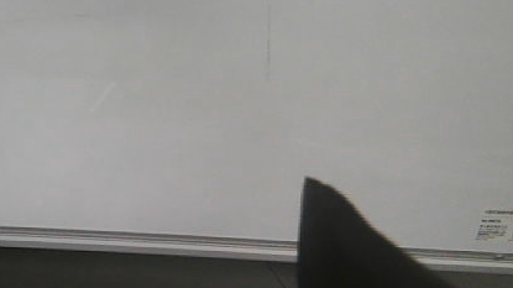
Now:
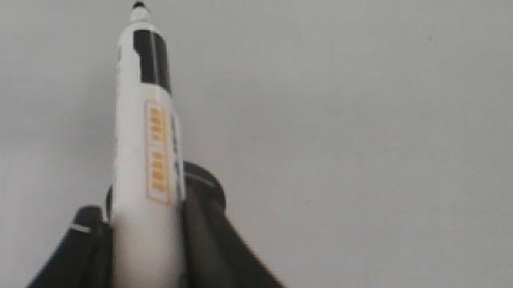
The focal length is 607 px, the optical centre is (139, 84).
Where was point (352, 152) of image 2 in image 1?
out of view
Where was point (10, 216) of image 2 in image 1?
out of view
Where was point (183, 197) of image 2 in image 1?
moved
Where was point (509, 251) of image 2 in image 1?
out of view
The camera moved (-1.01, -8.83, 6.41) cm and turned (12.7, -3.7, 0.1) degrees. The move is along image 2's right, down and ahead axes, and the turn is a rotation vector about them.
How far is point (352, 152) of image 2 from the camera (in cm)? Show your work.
Match in image 1: out of view, so can't triangulate
Depth ≈ 25.6 cm
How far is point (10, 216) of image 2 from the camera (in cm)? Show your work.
Match in image 1: out of view, so can't triangulate
Depth ≈ 28.1 cm
